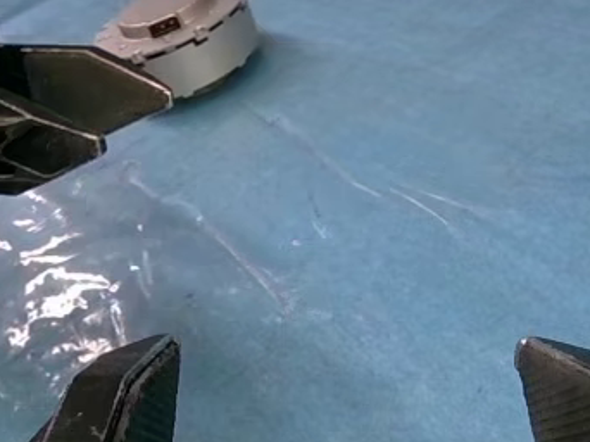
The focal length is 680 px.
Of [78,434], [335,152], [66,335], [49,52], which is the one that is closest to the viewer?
[78,434]

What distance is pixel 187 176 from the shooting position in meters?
0.326

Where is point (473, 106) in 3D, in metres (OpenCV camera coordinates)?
(0.076, -0.048, 0.296)

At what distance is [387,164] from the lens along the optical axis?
283mm

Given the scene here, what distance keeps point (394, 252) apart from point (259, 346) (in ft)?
0.190

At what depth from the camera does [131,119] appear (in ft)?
0.709

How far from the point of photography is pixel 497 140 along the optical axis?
27.3cm

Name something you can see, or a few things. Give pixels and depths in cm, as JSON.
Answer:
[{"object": "motor housing", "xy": [178, 30], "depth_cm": 34.7}]

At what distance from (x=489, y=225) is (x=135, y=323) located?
5.30 inches

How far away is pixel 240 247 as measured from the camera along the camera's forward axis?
0.890 ft

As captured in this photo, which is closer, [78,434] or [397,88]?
[78,434]

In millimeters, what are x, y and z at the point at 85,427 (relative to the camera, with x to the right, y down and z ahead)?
(-22, 22, 70)

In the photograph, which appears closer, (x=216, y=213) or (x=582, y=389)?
(x=582, y=389)

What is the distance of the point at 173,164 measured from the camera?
1.113ft

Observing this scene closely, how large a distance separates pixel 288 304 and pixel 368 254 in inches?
1.34

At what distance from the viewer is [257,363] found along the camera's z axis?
0.221 metres

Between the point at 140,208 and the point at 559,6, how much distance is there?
8.65 inches

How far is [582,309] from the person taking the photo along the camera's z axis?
0.653 ft
